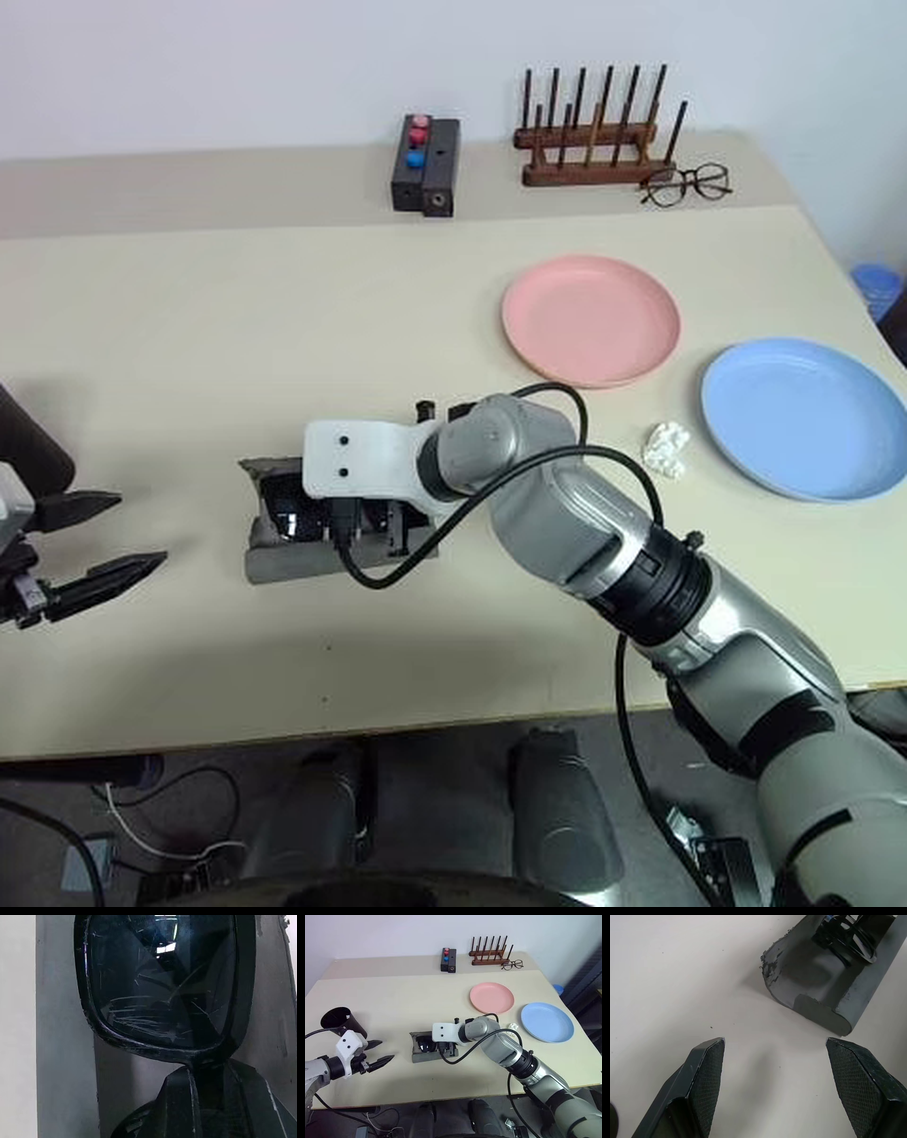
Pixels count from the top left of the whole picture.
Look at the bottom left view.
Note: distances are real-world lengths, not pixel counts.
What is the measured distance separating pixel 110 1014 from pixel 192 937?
3.4cm

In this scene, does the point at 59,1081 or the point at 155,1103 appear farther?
the point at 59,1081

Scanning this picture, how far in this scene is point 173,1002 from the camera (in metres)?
0.093

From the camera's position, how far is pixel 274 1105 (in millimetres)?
66

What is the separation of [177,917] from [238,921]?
1.8cm

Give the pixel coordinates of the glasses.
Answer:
[160,968]

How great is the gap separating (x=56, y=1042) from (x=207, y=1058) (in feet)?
0.167

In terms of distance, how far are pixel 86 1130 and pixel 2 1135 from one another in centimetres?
4.2

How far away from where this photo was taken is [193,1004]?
92 millimetres

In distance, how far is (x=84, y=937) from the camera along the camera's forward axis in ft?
0.307

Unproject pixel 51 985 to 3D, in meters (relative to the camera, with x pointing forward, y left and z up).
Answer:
(0.106, 0.033, 0.014)

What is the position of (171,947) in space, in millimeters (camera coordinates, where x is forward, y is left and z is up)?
(93, -7, 24)

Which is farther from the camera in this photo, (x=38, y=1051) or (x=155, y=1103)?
(x=38, y=1051)

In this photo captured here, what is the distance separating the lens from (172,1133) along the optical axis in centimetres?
6.2

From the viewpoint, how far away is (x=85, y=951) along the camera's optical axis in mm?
94

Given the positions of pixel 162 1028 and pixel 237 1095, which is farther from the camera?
pixel 162 1028

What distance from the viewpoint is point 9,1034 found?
12.8cm

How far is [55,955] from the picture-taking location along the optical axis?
106 millimetres
